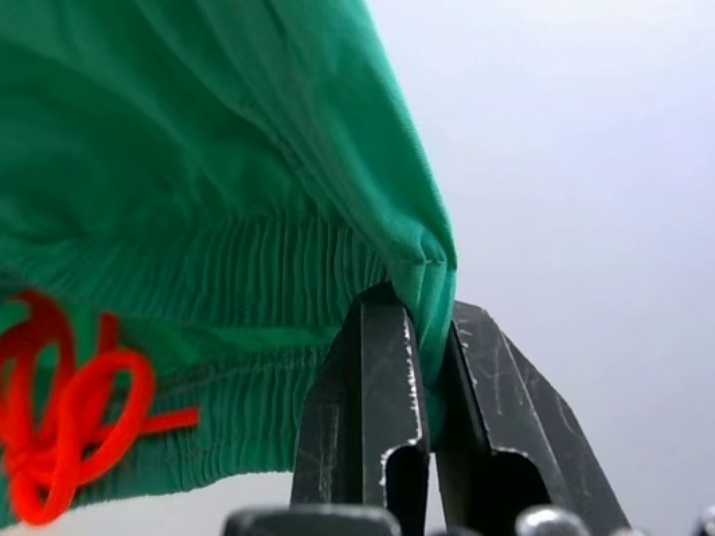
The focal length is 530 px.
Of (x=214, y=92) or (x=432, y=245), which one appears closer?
(x=432, y=245)

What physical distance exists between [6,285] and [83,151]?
4.0 cm

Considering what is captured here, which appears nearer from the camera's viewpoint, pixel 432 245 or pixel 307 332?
pixel 432 245

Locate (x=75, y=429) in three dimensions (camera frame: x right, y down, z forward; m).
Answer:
(-0.061, 0.035, 0.116)

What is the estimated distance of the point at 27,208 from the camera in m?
0.135

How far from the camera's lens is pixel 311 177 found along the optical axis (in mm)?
108

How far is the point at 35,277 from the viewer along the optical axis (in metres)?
0.131

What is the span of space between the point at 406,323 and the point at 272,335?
0.163ft

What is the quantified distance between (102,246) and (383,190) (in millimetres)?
86

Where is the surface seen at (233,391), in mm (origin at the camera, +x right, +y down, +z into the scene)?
(-26, 26, 114)

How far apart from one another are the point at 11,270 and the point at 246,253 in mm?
63

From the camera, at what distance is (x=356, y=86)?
74 mm

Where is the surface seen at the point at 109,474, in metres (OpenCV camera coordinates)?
(-0.056, 0.047, 0.121)

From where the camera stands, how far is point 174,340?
0.412 feet

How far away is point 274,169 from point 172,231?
33 mm

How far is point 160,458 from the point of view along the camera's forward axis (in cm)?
11.8

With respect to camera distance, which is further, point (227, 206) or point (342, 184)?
point (227, 206)

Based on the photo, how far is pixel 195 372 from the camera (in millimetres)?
120

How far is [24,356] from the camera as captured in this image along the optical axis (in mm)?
131

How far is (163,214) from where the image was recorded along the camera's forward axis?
5.13 inches

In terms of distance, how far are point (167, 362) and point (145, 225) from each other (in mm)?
34
